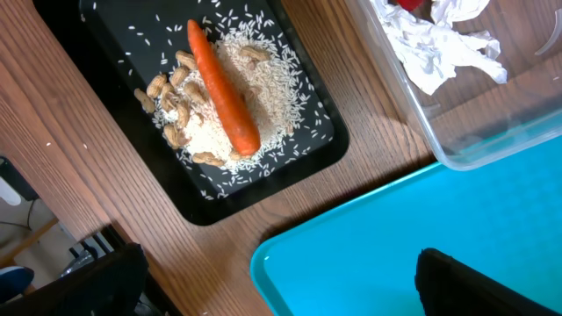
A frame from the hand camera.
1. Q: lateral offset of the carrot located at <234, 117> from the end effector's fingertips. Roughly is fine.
4 cm left to line up with the carrot located at <234, 117>.
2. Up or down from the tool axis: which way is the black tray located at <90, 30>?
In the gripper's frame, pointing straight at the black tray located at <90, 30> requires the gripper to move up.
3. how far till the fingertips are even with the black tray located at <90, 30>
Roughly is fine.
The black tray located at <90, 30> is 24 cm ahead.
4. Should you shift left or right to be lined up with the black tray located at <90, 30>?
The answer is left.
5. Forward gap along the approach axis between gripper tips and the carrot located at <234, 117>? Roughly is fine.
Approximately 18 cm.
